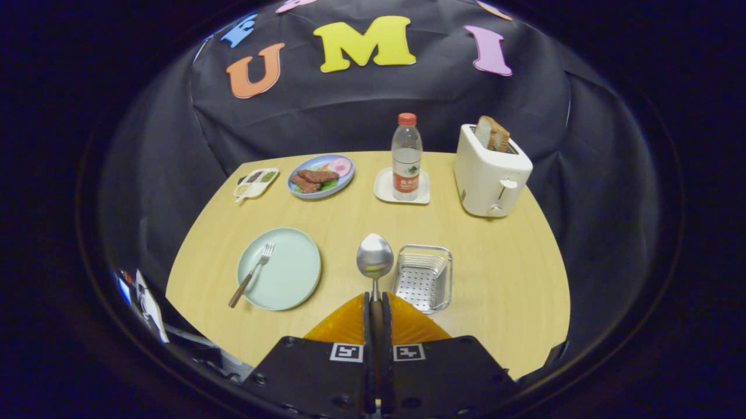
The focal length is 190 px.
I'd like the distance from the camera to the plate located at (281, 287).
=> About 30.5 centimeters.
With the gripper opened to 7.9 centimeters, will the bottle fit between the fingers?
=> Yes.
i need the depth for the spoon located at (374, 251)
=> About 17.0 centimeters.
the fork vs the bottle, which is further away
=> The fork.
